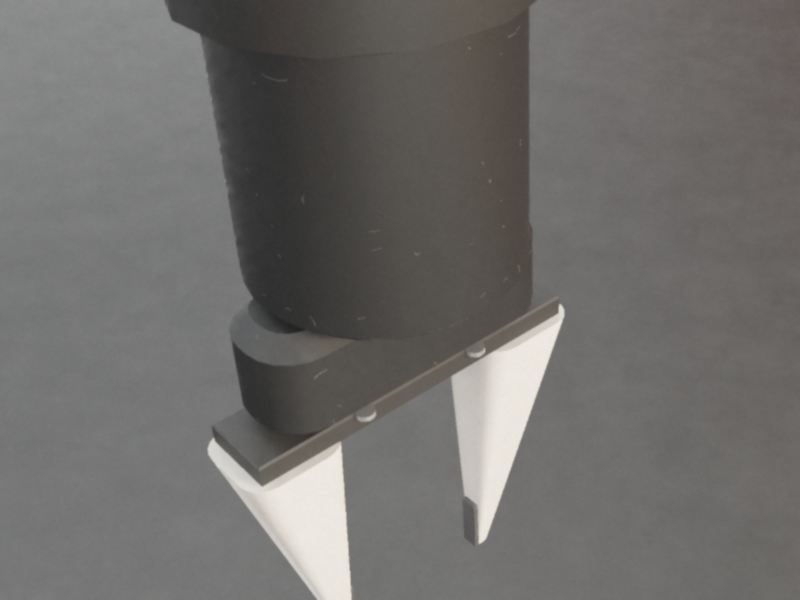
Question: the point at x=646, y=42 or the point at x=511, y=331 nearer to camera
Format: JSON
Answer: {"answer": "point at x=511, y=331"}

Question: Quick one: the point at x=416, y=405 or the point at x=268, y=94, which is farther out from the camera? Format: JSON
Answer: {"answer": "point at x=416, y=405"}

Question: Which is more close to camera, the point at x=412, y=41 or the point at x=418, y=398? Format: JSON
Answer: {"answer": "point at x=412, y=41"}

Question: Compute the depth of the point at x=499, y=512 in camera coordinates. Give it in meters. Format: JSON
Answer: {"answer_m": 0.911}

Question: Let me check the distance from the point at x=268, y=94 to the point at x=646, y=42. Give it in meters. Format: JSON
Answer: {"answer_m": 1.591}

